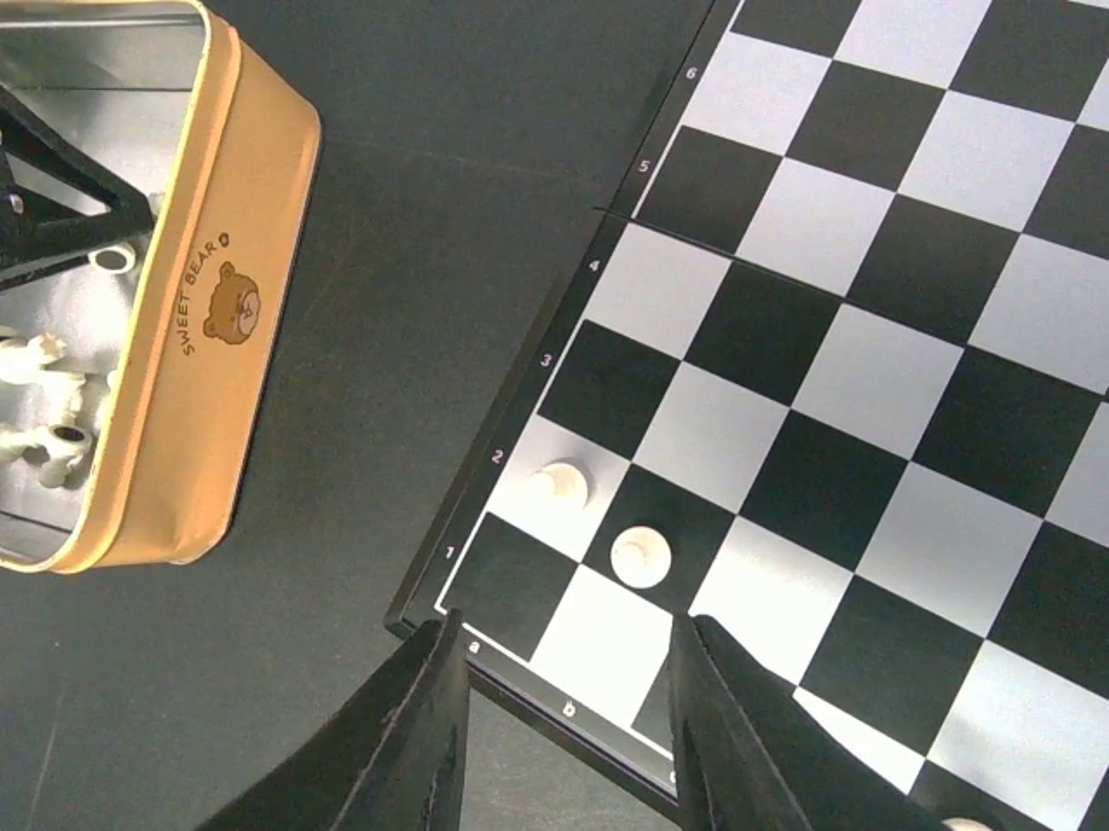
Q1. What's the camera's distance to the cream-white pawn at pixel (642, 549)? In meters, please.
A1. 0.177 m

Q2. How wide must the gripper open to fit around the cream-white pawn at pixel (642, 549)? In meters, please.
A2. 0.016 m

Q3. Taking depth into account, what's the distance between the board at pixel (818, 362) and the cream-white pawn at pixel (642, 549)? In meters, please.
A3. 0.068 m

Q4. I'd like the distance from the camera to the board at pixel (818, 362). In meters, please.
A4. 0.178 m

